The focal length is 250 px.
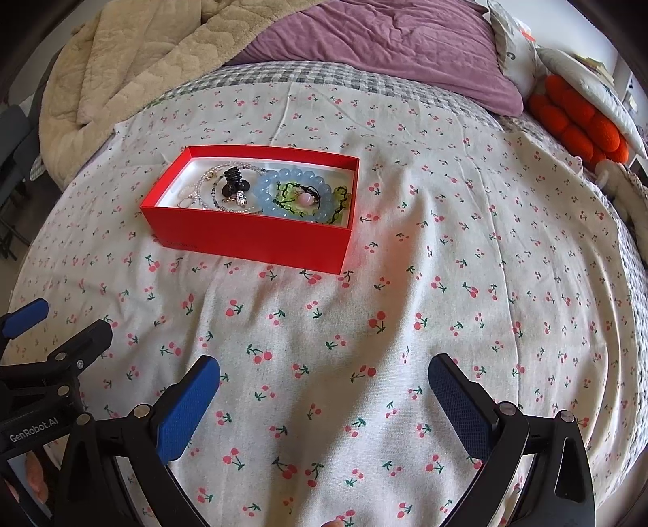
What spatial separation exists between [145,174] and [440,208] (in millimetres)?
381

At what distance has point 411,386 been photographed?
165 mm

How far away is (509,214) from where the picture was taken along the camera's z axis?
0.249 metres

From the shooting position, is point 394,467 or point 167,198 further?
point 167,198

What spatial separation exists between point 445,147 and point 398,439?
373 mm

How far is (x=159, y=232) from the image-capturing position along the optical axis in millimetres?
189

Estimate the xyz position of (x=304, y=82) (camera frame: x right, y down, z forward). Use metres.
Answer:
(-0.035, -0.342, 0.319)

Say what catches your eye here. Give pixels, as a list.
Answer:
- pale blue bead bracelet (296, 194)
- clear bead strand (210, 190)

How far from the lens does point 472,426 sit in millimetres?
64

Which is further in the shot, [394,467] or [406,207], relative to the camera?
[406,207]

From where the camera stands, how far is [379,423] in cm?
14.7

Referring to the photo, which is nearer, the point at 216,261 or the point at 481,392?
the point at 481,392

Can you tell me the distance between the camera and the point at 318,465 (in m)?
0.126

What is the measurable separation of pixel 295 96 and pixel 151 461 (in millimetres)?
429

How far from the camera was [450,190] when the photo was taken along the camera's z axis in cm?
25.5

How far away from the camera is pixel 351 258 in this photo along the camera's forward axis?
215 mm

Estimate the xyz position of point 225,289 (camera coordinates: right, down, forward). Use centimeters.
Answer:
(-8.0, 0.3, 19.1)

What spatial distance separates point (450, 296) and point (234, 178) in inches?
8.29
